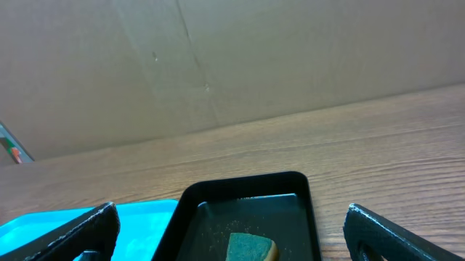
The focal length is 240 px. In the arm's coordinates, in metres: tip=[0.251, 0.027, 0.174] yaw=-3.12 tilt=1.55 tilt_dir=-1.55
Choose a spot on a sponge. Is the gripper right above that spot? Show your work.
Sponge: pixel (251, 247)
Spot straight below the gripper: below the image
Offset right in the image ≈ -0.019 m
Offset up in the image ≈ 0.106 m
Image right, in the arm's axes = (cos(yaw), sin(yaw)) = (cos(-3.12), sin(-3.12)) = (-1.000, -0.022)
Image up, in the arm's axes = (-sin(yaw), cos(yaw)) = (0.022, -1.000)
Move = offset right × image right + offset up × image up = -0.019 × (-1.000, -0.022) + 0.106 × (0.022, -1.000) = (0.021, -0.106) m
Target = tip + move = (0.251, 0.027) + (0.021, -0.106) = (0.272, -0.079) m
Distance to move = √(0.021² + (-0.106)²) = 0.108 m
Lined up (within 0.02 m)? 0.108 ≥ 0.02, so no
